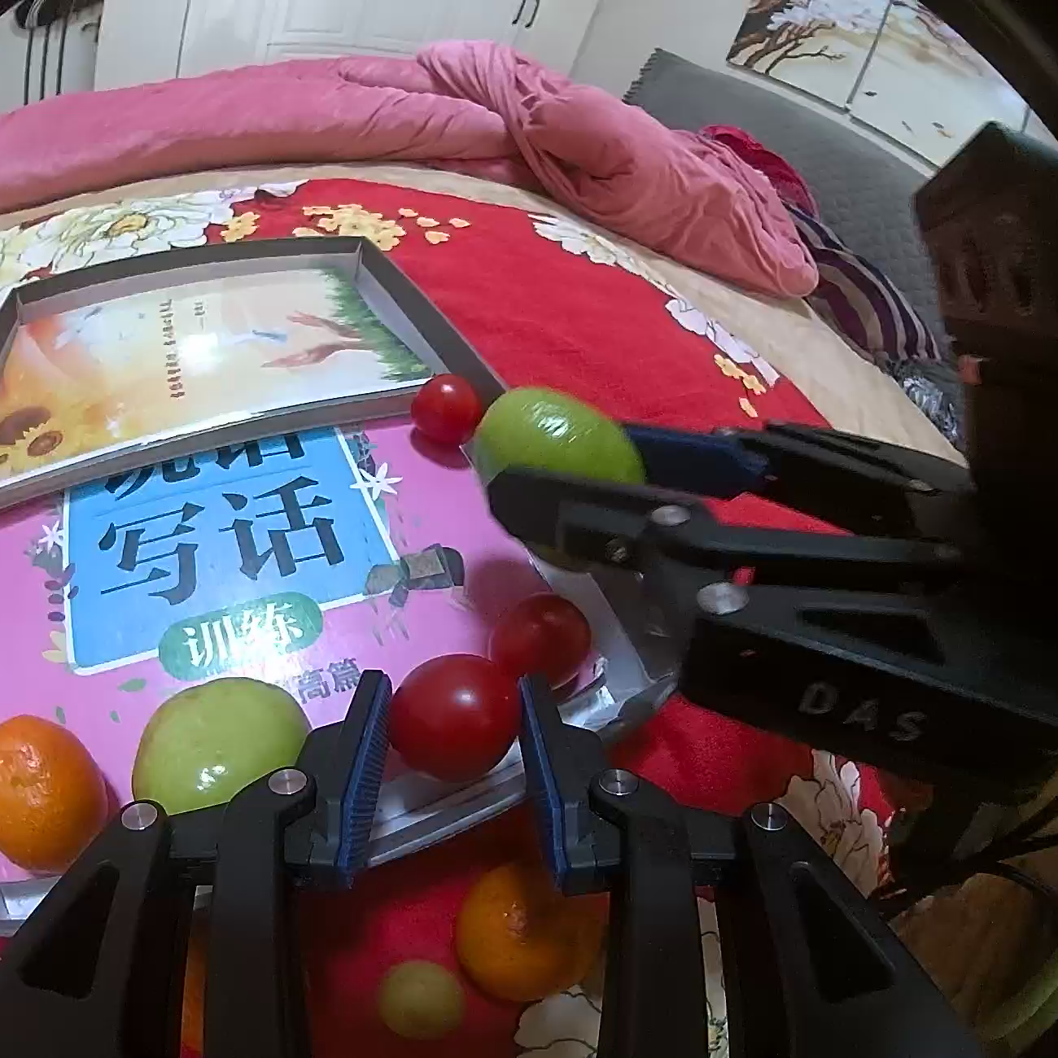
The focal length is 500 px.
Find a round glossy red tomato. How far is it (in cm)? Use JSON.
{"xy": [452, 714], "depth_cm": 10.2}
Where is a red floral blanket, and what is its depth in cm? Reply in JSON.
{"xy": [566, 310], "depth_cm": 30.1}
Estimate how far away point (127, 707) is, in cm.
11.4
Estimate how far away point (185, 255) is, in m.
0.219
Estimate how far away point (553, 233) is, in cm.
38.8
